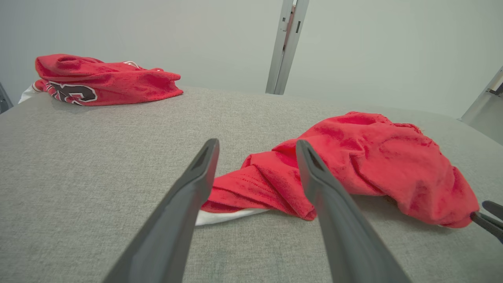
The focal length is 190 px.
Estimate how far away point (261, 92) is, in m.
0.749
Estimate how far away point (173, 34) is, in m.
0.602
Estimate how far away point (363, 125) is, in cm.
20.8
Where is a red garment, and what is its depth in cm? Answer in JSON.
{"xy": [83, 81], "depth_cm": 26.6}
